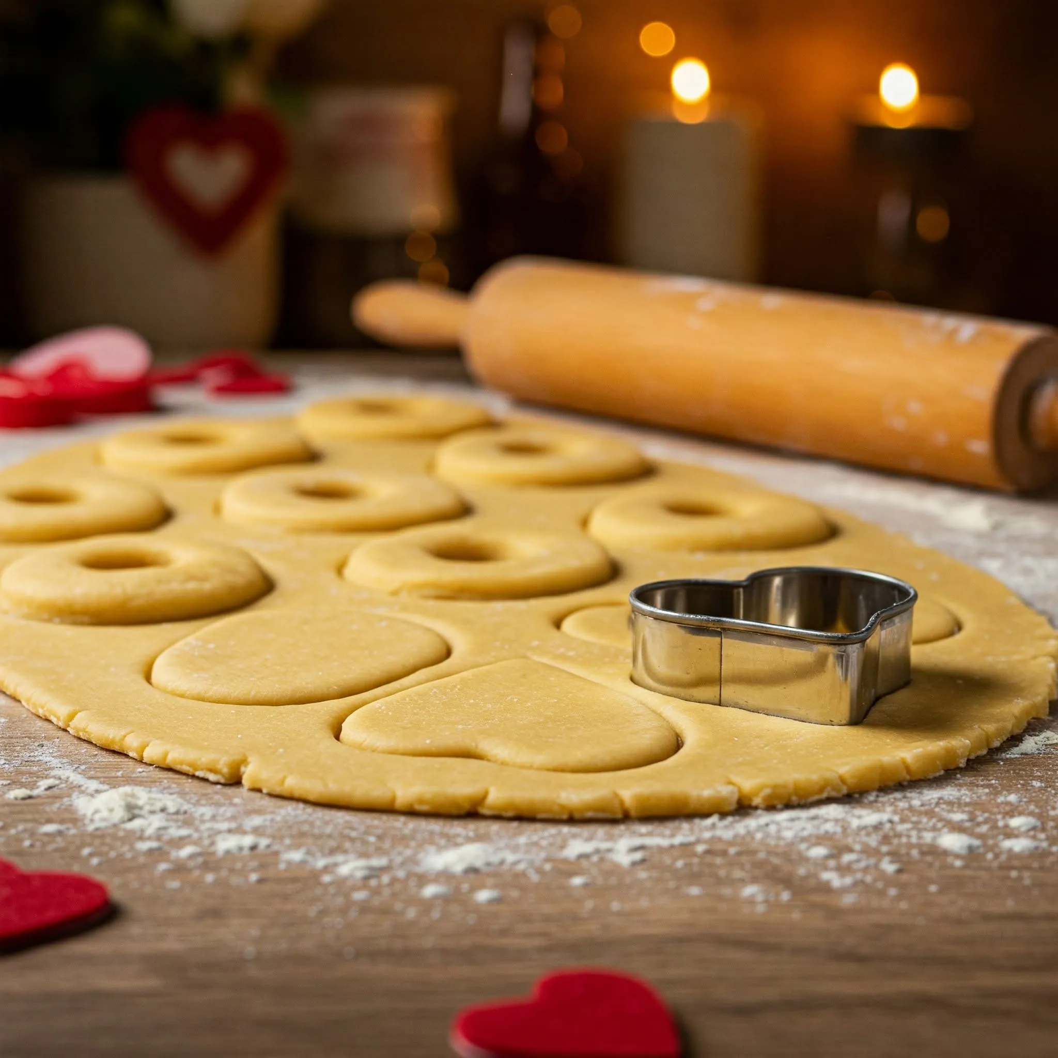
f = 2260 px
What is the Euclidean distance between the white pillar candle at (692,192) and the white ceramic pot at (143,268)? Report lengths in inches. Digits only.

10.4

So how far is the red felt heart at (206,169) from the heart-shaped metal cookie cutter at (777,640)? Report lengths in inches. Digits only.

19.3

Is it the white pillar candle or the heart-shaped metal cookie cutter that's closer to the camera?

heart-shaped metal cookie cutter

Find which of the surface at (1031,851) and the white ceramic pot lies farther from the camera.

white ceramic pot

Determine the distance from the surface at (1031,851) to the surface at (1028,631). Report lengths in inches. Digits only.

4.3

How far into the scene is the red felt heart at (206,169), counting from the camera? Report lengths in inches. Digits only.

39.9

From where this photo was taken, how far away is the surface at (410,546)? Report lengths in inches. Digits only.

28.1

How far from the surface at (410,546) is the surface at (945,814)? Report lengths in inches. Digits only.

8.0

